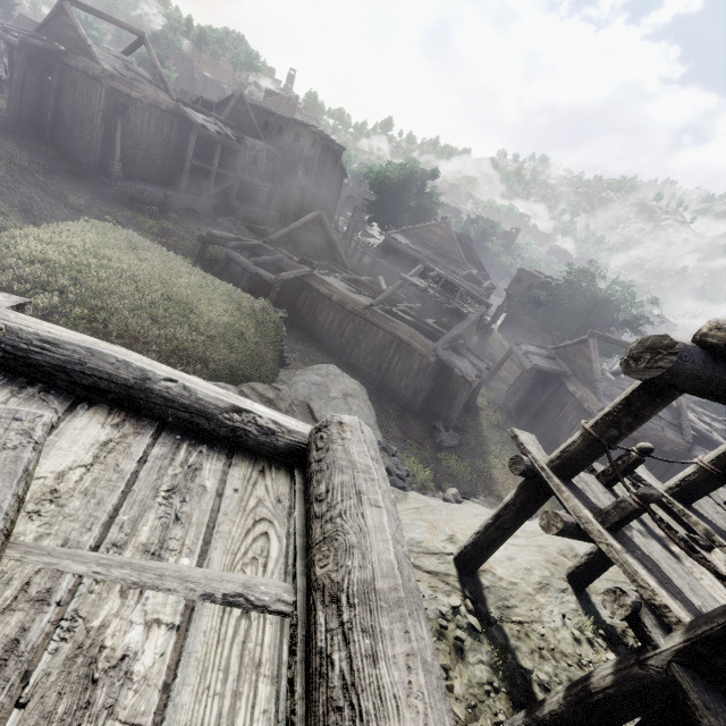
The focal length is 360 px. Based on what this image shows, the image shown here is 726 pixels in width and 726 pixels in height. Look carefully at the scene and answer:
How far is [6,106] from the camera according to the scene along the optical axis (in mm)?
29516

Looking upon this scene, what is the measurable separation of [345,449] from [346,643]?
98cm

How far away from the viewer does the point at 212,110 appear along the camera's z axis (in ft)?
113

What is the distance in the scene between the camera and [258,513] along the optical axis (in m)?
2.00

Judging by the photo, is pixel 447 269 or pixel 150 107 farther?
pixel 447 269

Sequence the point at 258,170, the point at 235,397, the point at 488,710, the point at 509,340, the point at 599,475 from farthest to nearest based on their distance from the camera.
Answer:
1. the point at 509,340
2. the point at 258,170
3. the point at 599,475
4. the point at 488,710
5. the point at 235,397

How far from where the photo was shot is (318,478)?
208cm

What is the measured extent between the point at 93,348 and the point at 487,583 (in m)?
6.90

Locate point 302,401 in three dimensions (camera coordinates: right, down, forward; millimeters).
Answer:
(-2431, 1522, 14539)

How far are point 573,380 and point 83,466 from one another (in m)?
24.9

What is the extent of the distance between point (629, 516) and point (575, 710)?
2037mm

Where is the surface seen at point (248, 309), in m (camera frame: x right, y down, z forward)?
(-4.37, -2.06, 13.91)

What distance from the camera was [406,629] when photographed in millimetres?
1368

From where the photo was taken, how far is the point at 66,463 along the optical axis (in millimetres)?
1654

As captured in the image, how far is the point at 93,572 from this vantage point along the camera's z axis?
139 cm

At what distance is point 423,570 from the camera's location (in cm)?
619

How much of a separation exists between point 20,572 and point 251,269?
21.5 metres

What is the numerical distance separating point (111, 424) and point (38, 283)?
11589 mm

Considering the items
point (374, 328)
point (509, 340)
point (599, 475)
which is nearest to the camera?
point (599, 475)

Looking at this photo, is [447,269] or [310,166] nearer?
[447,269]

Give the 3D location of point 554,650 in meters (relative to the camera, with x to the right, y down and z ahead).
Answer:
(2.93, 4.41, 5.56)

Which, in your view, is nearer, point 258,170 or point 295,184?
point 258,170

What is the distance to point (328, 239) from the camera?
29281 mm
